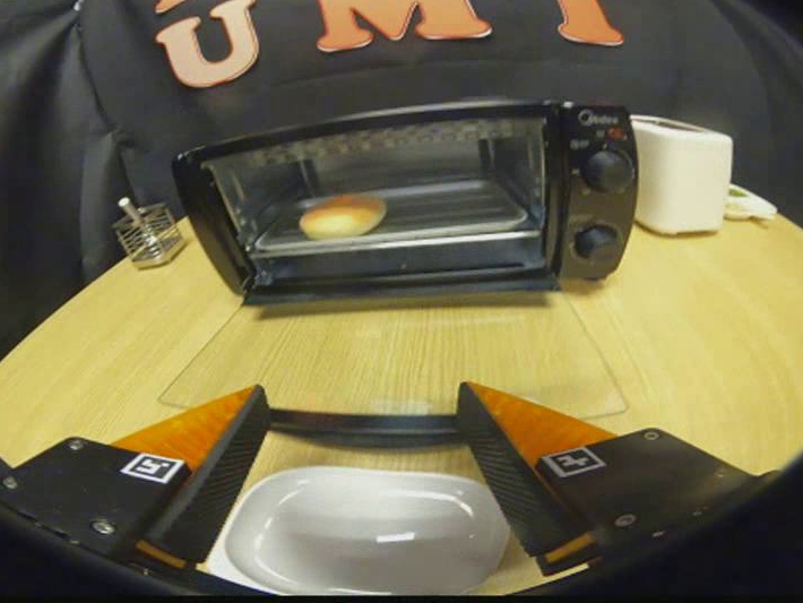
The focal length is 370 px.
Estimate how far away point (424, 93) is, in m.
0.671
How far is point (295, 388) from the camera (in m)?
0.273
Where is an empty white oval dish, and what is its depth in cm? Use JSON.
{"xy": [369, 527], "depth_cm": 15.1}
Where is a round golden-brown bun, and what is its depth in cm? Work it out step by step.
Location: (342, 215)
Opposite edges: (298, 221), (385, 212)
Span in pixels = sqrt((385 - 298)^2 + (221 - 212)^2) = 87 px
Real span: about 8.8 cm
Depth = focal length * real span / span in pixels = 370 * 8.8 / 87 = 37.4 cm
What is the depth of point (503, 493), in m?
0.086
